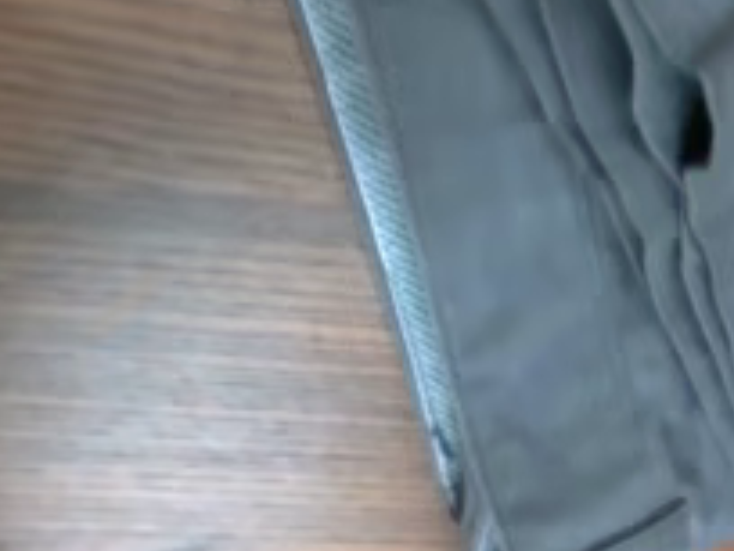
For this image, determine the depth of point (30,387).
About 25.7 cm
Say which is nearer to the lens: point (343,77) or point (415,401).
Point (343,77)
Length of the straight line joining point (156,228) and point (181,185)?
About 1.1 cm
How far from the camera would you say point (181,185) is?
About 24.2 cm
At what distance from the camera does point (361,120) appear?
About 23.5 cm
